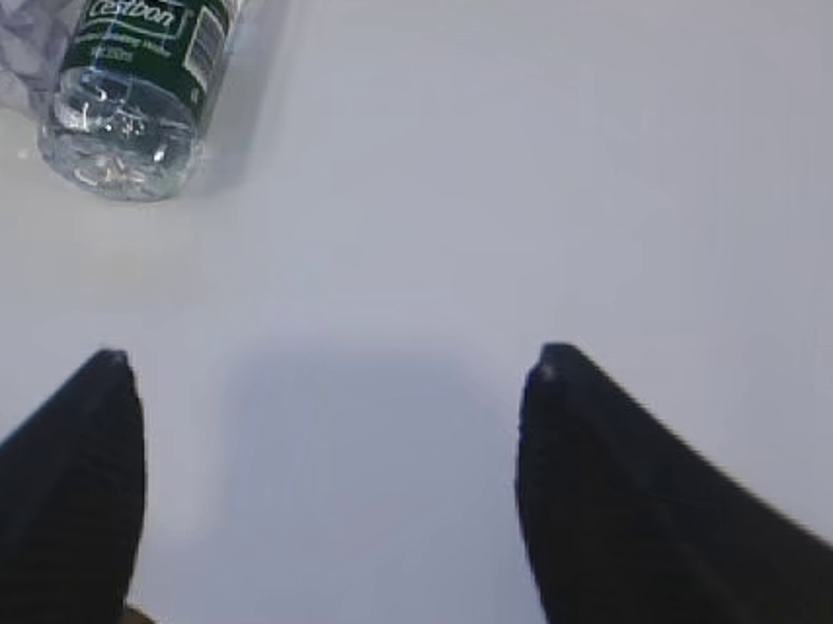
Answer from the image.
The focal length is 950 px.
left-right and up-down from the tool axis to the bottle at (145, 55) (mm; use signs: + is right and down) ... [-64, 39]
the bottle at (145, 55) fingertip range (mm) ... 267
